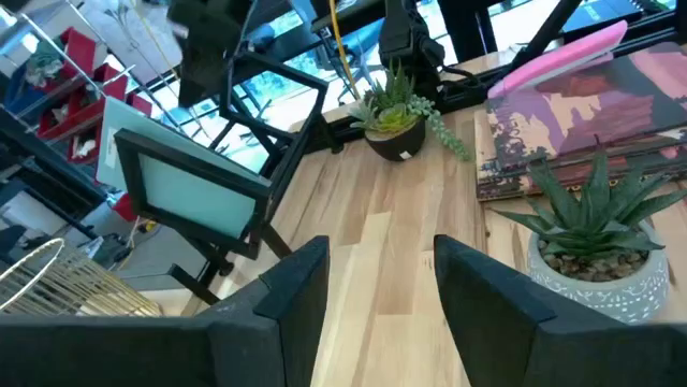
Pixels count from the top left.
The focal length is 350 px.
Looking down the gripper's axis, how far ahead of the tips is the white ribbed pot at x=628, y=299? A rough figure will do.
12 centimetres
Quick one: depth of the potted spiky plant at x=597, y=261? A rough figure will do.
28 centimetres
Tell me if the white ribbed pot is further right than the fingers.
yes
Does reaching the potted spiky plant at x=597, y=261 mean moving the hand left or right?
right
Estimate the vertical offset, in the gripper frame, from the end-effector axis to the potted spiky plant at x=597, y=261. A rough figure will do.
down by 9 centimetres
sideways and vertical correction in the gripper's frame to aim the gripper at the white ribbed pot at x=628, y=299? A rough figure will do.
right by 20 centimetres; down by 11 centimetres
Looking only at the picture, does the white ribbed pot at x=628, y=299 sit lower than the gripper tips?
yes
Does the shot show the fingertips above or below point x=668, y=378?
above
